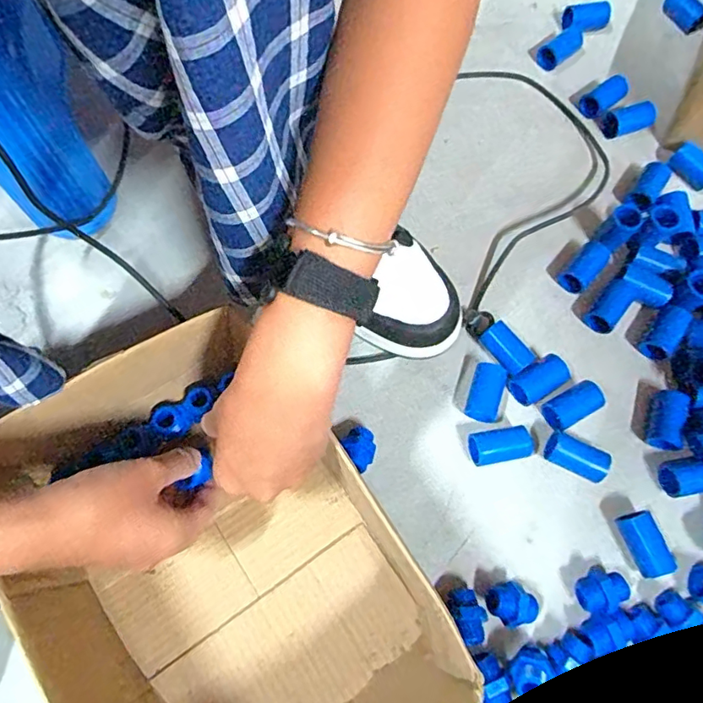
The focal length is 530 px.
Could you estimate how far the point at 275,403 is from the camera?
268 mm

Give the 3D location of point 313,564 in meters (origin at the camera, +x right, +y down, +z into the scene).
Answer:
(-0.029, 0.159, 0.394)

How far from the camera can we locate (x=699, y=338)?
1.492 ft

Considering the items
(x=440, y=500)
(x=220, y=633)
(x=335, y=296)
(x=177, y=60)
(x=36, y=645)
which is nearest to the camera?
(x=177, y=60)

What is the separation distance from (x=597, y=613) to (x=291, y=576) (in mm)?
224

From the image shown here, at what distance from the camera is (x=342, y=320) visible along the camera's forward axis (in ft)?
0.860

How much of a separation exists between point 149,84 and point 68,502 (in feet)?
0.698

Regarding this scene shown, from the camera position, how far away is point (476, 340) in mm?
462

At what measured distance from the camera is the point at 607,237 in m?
0.476

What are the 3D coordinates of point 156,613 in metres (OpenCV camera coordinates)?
(-0.141, 0.190, 0.382)

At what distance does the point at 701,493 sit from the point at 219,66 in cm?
45.5

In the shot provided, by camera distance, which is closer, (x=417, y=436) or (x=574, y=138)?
(x=417, y=436)

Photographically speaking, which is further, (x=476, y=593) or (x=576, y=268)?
(x=576, y=268)

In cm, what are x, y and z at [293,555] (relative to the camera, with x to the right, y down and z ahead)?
(-4.4, 15.4, 39.7)

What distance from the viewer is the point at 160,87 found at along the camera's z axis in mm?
249

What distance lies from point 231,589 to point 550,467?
0.877 feet

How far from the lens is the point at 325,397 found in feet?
0.910

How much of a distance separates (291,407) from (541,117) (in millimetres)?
456

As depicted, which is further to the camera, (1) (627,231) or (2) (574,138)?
(2) (574,138)

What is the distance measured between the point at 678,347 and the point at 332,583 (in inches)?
14.02

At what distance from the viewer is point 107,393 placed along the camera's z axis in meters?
0.372

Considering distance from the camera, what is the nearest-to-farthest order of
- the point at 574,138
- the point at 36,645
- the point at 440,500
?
the point at 36,645, the point at 440,500, the point at 574,138

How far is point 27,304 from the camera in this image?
0.460 meters
